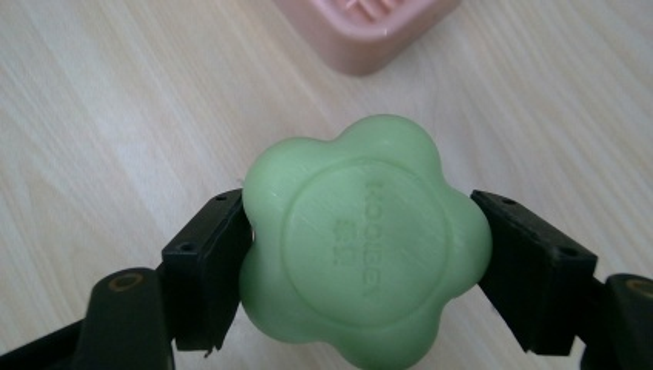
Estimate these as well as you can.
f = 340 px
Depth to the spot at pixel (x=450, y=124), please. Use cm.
about 16cm
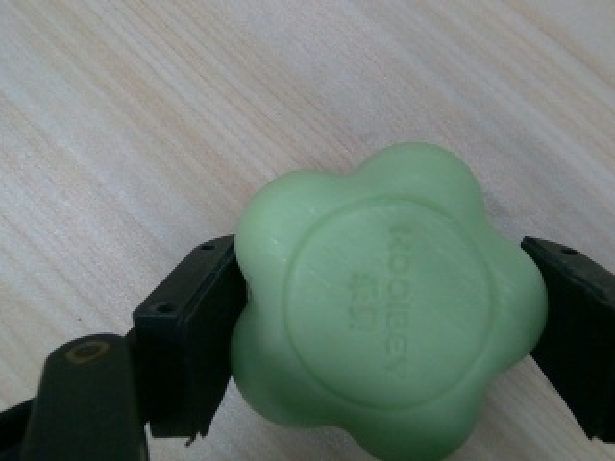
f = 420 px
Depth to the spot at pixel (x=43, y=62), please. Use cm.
about 12cm
